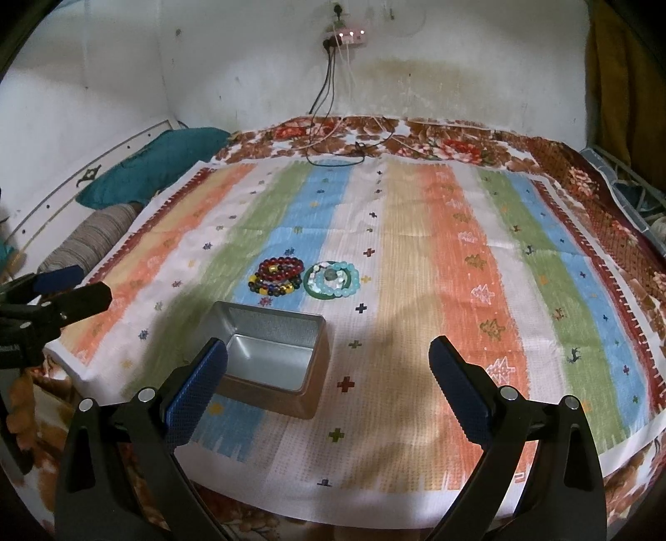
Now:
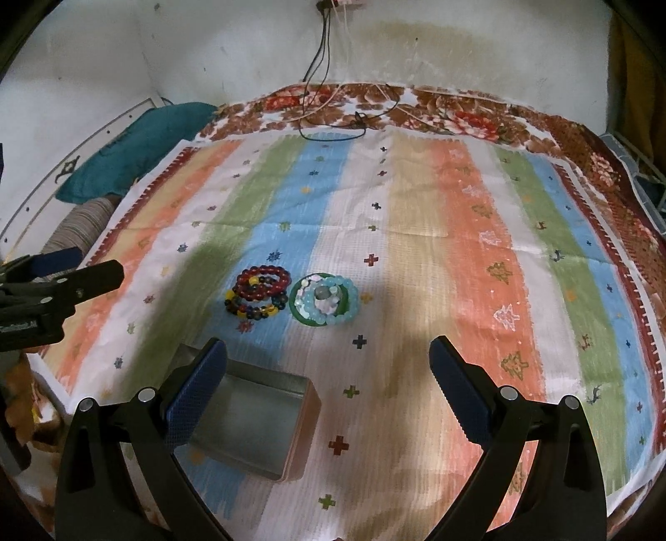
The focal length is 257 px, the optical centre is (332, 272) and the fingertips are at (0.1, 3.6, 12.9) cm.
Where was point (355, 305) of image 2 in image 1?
[357, 283]
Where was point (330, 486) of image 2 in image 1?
[339, 420]
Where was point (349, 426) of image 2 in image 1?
[354, 371]
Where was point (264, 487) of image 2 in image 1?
[279, 428]
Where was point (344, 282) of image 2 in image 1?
[347, 266]
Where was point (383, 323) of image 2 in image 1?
[379, 297]
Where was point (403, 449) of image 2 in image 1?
[400, 390]
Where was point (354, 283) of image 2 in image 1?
[355, 267]
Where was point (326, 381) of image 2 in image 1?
[335, 338]
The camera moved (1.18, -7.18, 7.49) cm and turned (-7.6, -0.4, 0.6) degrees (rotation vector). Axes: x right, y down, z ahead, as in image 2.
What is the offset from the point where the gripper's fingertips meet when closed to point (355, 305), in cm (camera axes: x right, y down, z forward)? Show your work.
Match in image 1: (357, 283)
Lens distortion: small
Without the rotation = (357, 283) rotated by (7.6, 0.4, -0.6) degrees = (359, 249)
Shift in y = 249 - 305 = -56 px
Pixels from centre = 249 - 272 = -23 px
Depth = (focal length * move down - pixels from centre * move ahead) / shift = (257 * (-7.18) - (-23) * 7.49) / (-56) = (-1845.26 - (-172.27)) / (-56) = -1672.99 / (-56) = 29.9 cm
Right of the camera = (x - centre x) * depth / focal length = (355 - 332) * 29.9 / 257 = 2.7 cm
Down from the camera = (y - centre y) * depth / focal length = (305 - 272) * 29.9 / 257 = 3.8 cm
From the fingertips = (right, down, depth) - fingertips = (2.7, 3.8, 29.9) - (0.1, 3.6, 12.9) = (2.6, 0.2, 17.0) cm
Would the fingertips close on that exact spot? no
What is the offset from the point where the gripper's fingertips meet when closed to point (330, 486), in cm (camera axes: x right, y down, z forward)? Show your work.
Match in image 1: (339, 420)
Lens distortion: too large to triangulate
Depth ≈ 17.0 cm
Right of the camera ≈ -0.1 cm
Down from the camera ≈ 19.3 cm
From the fingertips = (right, down, depth) - fingertips = (-0.1, 19.3, 17.0) - (0.1, 3.6, 12.9) = (-0.2, 15.7, 4.1) cm
Would the fingertips close on that exact spot? no
